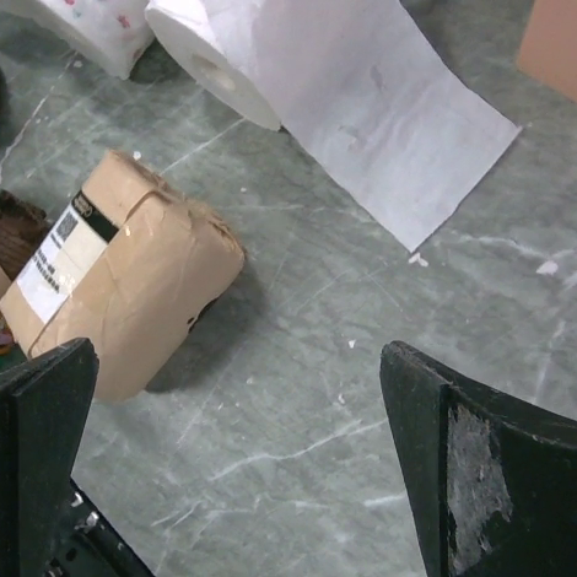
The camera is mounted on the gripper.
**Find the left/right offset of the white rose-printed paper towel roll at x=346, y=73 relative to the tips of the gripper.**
0.059 m to the right to line up with the white rose-printed paper towel roll at x=346, y=73.

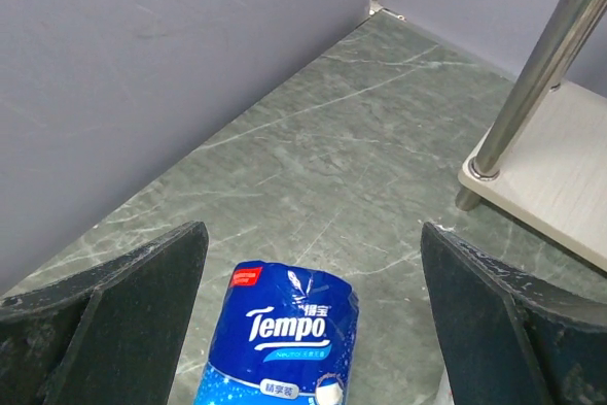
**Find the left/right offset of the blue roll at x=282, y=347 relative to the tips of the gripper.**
0.032 m to the left to line up with the blue roll at x=282, y=347.

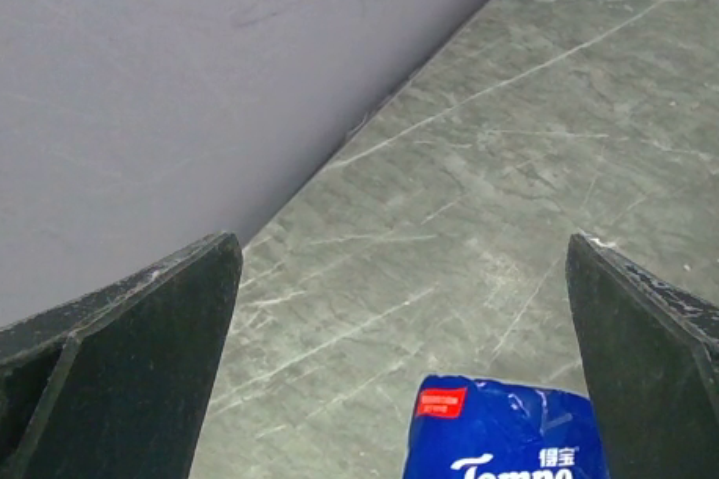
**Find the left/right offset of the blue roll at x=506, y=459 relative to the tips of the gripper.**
0.036 m to the right to line up with the blue roll at x=506, y=459.

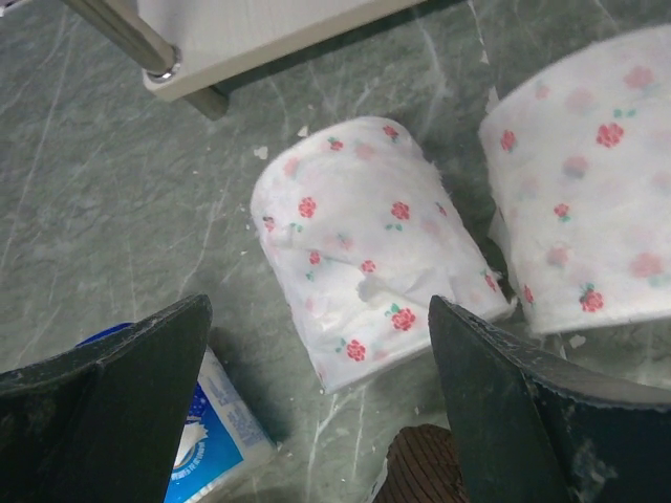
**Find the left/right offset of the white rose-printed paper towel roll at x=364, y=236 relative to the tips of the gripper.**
0.011 m to the right to line up with the white rose-printed paper towel roll at x=364, y=236.

